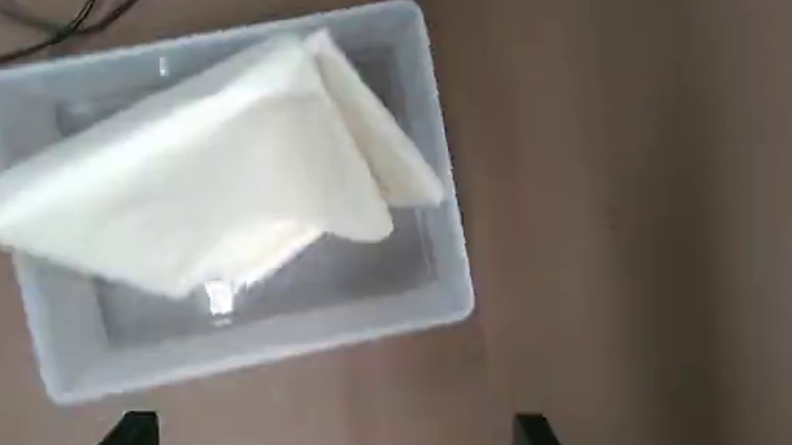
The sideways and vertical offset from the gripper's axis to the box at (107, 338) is 22.8 cm to the left and 9.2 cm down.
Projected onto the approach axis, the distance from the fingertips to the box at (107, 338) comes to 35.1 cm.
